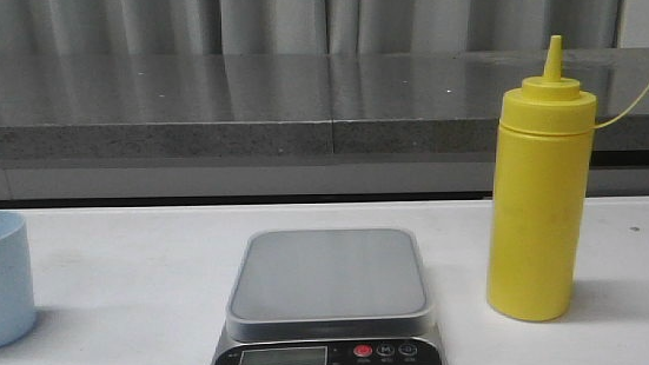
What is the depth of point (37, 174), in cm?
66.1
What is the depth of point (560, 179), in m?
0.389
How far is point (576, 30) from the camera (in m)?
1.275
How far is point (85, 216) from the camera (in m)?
0.636
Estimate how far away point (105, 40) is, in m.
1.243
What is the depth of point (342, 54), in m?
1.203
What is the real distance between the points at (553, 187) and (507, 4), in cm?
99.8
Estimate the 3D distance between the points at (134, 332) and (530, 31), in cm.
107.9
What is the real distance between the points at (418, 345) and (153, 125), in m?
0.417
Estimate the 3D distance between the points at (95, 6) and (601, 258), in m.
1.168
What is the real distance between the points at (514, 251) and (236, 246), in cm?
27.1
